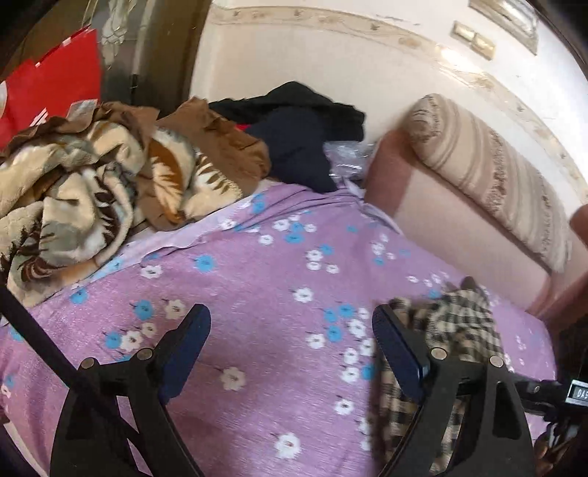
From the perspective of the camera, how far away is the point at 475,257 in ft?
1.51

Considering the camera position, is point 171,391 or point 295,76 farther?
point 295,76

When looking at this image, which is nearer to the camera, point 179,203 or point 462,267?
point 179,203

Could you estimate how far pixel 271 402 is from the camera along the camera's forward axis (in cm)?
17.0

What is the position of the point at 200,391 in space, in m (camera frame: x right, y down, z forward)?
(-0.082, 0.131, 0.156)

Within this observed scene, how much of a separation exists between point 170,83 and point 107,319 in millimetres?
911

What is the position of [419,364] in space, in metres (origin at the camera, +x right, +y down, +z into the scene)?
(0.045, 0.042, 0.062)

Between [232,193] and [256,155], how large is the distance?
0.08 m

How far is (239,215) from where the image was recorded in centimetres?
31.4

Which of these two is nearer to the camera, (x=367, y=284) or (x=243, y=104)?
(x=367, y=284)

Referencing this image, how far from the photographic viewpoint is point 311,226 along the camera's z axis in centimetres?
38.2

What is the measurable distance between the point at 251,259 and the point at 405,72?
2.403 ft

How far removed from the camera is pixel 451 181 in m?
0.43

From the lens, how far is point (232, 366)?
0.610 feet

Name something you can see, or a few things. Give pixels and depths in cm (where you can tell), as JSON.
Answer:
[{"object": "brown leaf-print blanket", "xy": [84, 206]}, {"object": "pink padded headboard", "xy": [441, 220], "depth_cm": 46.6}, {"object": "purple flowered bedsheet", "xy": [257, 294], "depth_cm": 25.6}]

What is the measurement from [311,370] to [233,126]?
37.4 centimetres

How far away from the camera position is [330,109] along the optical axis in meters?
0.54

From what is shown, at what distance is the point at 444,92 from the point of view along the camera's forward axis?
1.568ft
